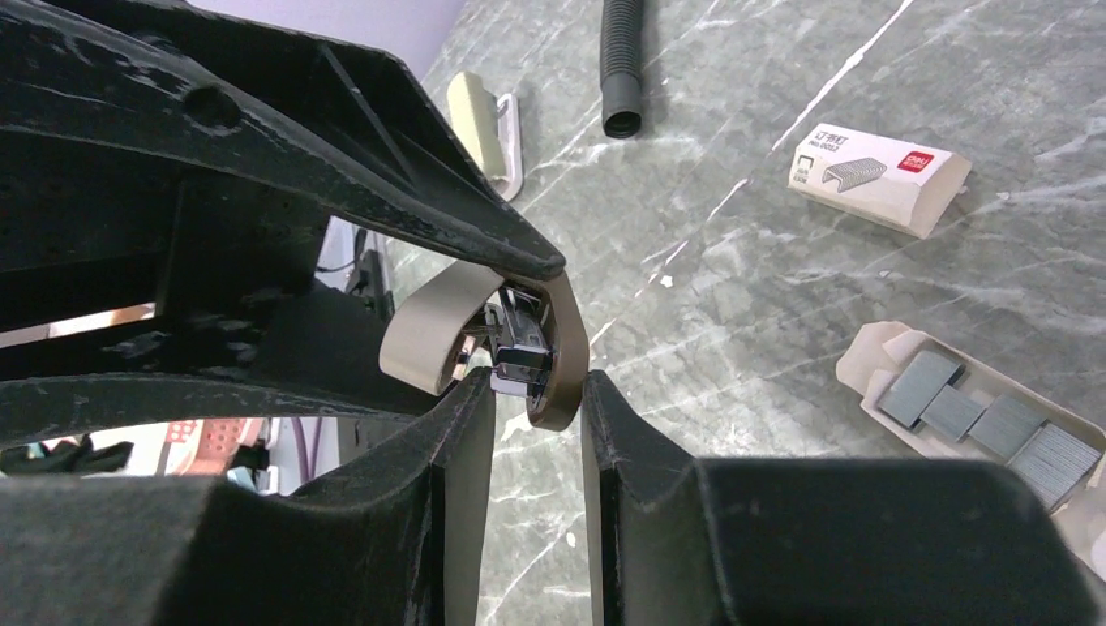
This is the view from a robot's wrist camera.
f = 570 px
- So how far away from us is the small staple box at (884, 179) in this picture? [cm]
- 19.5 centimetres
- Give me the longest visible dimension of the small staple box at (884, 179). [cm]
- 5.7 centimetres
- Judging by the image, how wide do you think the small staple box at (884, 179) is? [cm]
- 2.9 centimetres
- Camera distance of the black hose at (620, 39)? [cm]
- 34.5 centimetres
